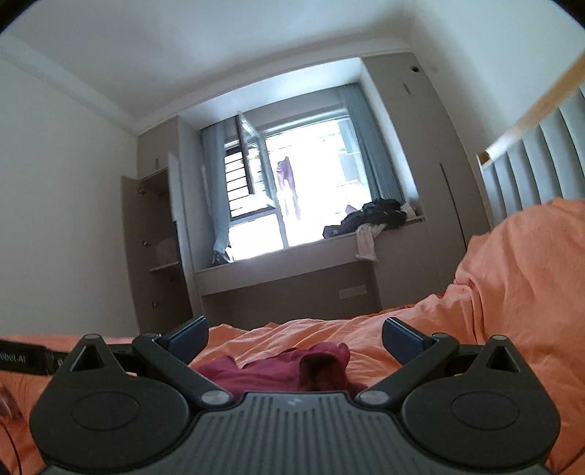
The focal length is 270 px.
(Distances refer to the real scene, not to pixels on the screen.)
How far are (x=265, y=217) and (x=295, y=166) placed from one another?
707 mm

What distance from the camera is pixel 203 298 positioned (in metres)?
2.110

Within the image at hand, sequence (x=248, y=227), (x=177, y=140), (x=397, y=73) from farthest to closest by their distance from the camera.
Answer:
(x=248, y=227) > (x=177, y=140) > (x=397, y=73)

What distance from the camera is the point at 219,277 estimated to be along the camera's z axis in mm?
2092

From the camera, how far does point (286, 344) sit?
659mm

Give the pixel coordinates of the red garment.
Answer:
(278, 371)

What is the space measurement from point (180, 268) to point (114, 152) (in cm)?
134.6

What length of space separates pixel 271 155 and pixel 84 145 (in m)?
2.007

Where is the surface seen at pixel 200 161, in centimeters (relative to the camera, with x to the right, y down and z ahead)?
(-100.3, -98.1, 262.0)

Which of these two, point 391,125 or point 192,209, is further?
point 192,209

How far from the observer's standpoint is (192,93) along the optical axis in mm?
2237

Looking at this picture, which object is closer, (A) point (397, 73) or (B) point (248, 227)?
(A) point (397, 73)

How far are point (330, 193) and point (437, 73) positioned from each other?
1.654m

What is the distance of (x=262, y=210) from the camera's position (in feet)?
9.017

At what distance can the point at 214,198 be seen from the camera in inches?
101.08

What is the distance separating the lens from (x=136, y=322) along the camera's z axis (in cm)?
194.5

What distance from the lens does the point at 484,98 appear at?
1.251m

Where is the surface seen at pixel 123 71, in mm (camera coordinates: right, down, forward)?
(-1509, -1605, 1601)
